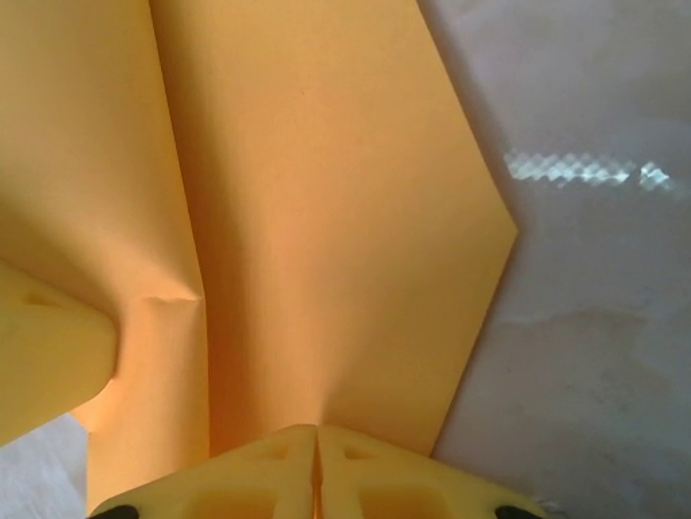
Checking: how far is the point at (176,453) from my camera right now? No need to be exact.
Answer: 4 in
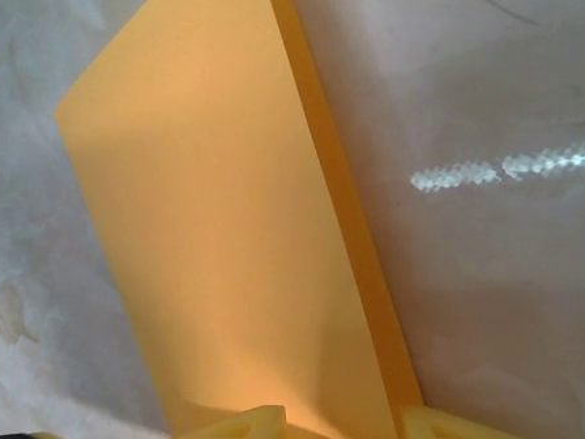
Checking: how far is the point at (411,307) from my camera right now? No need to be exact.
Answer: 4 in
